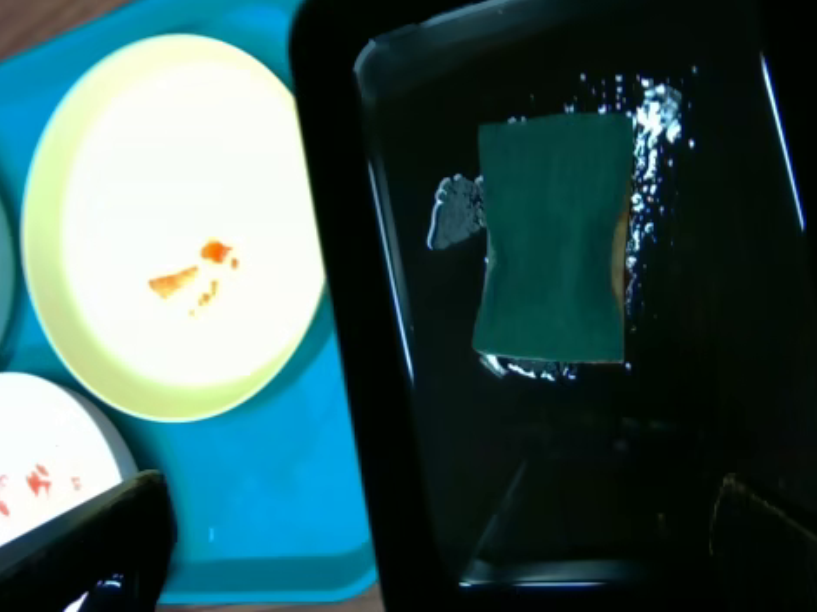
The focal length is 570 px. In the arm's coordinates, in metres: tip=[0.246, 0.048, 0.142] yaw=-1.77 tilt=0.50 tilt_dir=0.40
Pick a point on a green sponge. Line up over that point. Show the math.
Green sponge: at (550, 239)
Where the gripper would land: (546, 371)
Error right in the picture ≈ 0.005 m
Error up in the picture ≈ 0.053 m
Picture right, in the arm's axes = (cos(yaw), sin(yaw)) = (cos(-1.77), sin(-1.77)) = (-0.198, -0.980)
Picture up, in the arm's axes = (-sin(yaw), cos(yaw)) = (0.980, -0.198)
Move = error right × picture right + error up × picture up = 0.005 × (-0.198, -0.980) + 0.053 × (0.980, -0.198) = (0.051, -0.015) m
New position = tip + move = (0.246, 0.048) + (0.051, -0.015) = (0.297, 0.033) m
Distance to move = √(0.051² + (-0.015)²) = 0.053 m
Lined up before the move (within 0.02 m)? 0.053 ≥ 0.02, so no
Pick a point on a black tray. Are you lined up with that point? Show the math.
Black tray: at (793, 334)
Where the gripper would land: (546, 371)
Error right in the picture ≈ 0.091 m
Error up in the picture ≈ 0.018 m
Picture right, in the arm's axes = (cos(yaw), sin(yaw)) = (cos(-1.77), sin(-1.77)) = (-0.198, -0.980)
Picture up, in the arm's axes = (-sin(yaw), cos(yaw)) = (0.980, -0.198)
Move = error right × picture right + error up × picture up = 0.091 × (-0.198, -0.980) + 0.018 × (0.980, -0.198) = (0.000, -0.093) m
New position = tip + move = (0.246, 0.048) + (0.000, -0.093) = (0.246, -0.045) m
Distance to move = √(0.000² + (-0.093)²) = 0.093 m
Lined up (within 0.02 m)? 0.093 ≥ 0.02, so no
